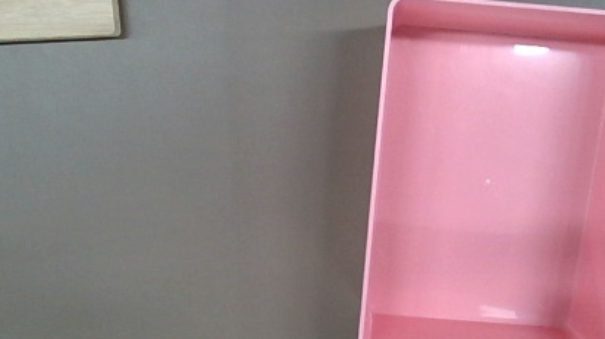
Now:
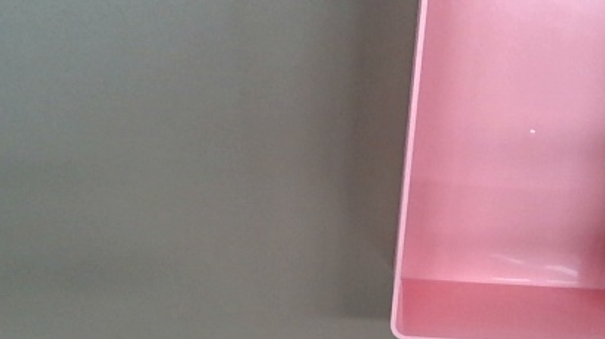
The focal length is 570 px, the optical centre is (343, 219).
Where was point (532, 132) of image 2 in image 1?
[487, 182]
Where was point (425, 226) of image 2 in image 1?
[393, 265]
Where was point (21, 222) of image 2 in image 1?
[27, 254]
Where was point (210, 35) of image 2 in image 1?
[207, 93]
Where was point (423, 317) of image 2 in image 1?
out of view
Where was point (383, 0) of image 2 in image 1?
[356, 67]
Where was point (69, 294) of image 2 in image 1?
[66, 323]
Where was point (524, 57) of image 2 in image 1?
[478, 117]
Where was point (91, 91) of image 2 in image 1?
[100, 138]
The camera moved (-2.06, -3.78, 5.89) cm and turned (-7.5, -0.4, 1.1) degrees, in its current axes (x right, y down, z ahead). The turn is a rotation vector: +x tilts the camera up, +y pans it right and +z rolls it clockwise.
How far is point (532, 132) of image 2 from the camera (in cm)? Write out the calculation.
Same point in image 1: (487, 182)
Lens distortion: small
Corrected for the turn = (487, 182) rotated by (7.5, 0.4, -1.1) degrees = (492, 103)
Parallax in x = 492 - 532 = -40 px
Pixels from centre = 492 - 343 = 149 px
Depth = (focal length · move right - pixels from centre · move ahead) / parallax = (570 · (-2.06) - 149 · 5.89) / (-40) = (-1174.2 - 877.61) / (-40) = -2051.81 / (-40) = 51.3 cm
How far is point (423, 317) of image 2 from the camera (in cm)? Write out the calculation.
Same point in image 1: out of view, so can't triangulate
Depth by eye ≈ 49.6 cm
